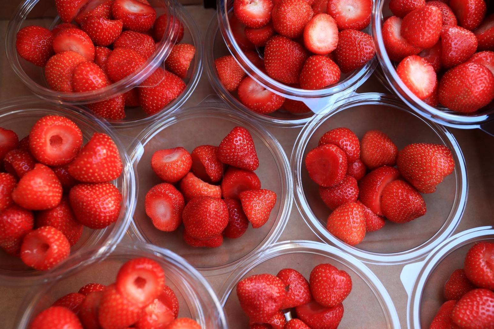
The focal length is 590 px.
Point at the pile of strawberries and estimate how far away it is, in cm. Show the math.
Position in the image: (373, 180)
Opposite edges: (318, 185), (452, 171)
Size in pixels = √((452 - 318)² + (185 - 171)²) = 135 px
True size ≈ 9.2 cm
Depth = focal length · true size / size in pixels = 590 · 9.2 / 135 = 40.2 cm
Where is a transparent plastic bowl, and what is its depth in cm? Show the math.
Position in the image: (401, 136)
Opposite edges: (330, 114), (437, 244)
Size in pixels = √((437 - 330)² + (244 - 114)²) = 168 px
True size ≈ 12.2 cm
Depth = focal length · true size / size in pixels = 590 · 12.2 / 168 = 42.8 cm
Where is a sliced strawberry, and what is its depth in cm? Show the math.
Position in the image: (164, 207)
Opposite edges: (160, 183), (169, 230)
Size in pixels = √((169 - 160)² + (230 - 183)²) = 48 px
True size ≈ 3.3 cm
Depth = focal length · true size / size in pixels = 590 · 3.3 / 48 = 40.6 cm
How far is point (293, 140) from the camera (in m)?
0.436
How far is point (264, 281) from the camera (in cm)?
37.0
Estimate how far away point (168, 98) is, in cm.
41.0
